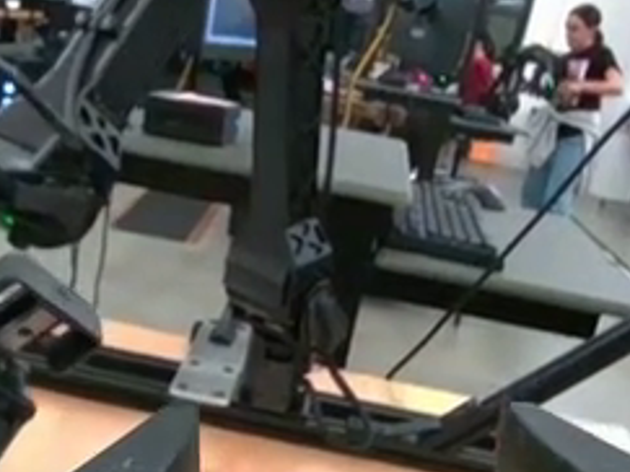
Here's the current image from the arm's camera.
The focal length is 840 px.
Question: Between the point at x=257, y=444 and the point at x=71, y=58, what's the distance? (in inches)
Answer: about 13.3 inches

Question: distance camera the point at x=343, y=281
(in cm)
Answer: about 108.1 centimeters

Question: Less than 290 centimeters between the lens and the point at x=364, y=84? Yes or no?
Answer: no

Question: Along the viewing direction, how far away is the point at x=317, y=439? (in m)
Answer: about 0.676 meters

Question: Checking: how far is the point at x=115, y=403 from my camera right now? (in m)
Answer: about 0.677 meters

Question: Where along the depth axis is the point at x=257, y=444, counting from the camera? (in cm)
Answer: about 66.2 centimeters

